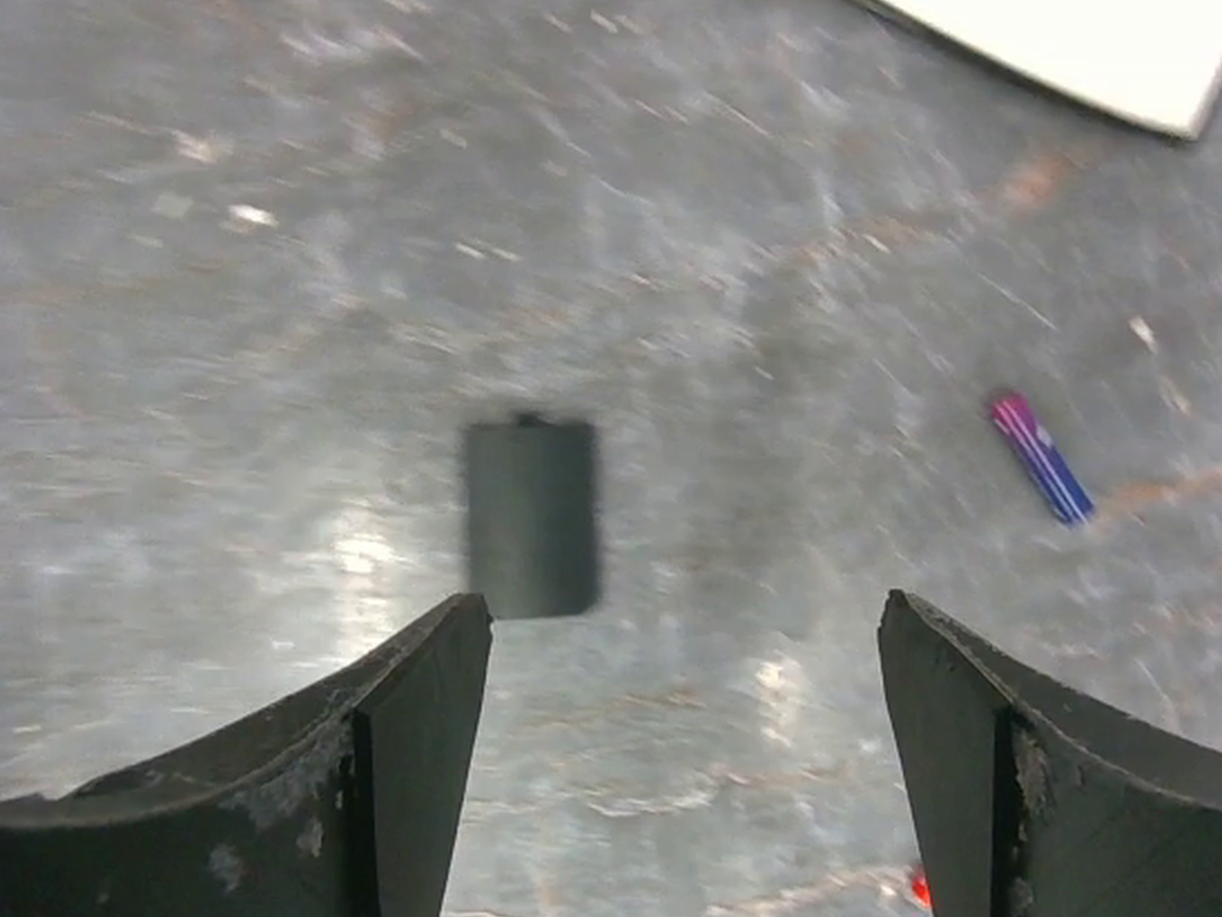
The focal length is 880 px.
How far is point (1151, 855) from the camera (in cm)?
6.4
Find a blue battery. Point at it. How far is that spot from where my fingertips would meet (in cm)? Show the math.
Where the fingertips would meet: at (680, 615), depth ≈ 14.9 cm
Blue battery: at (1013, 411), depth ≈ 25.5 cm
Forward = object depth - fingertip depth = 25.5 - 14.9 = 10.6 cm
Right of the fingertips ≈ 9.6 cm
Down from the fingertips ≈ -4.6 cm
Distance = √(forward² + right² + down²) = √(10.6² + 9.6² + (-4.6)²) = 15.0 cm
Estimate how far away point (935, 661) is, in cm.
11.7
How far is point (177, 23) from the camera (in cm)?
25.1
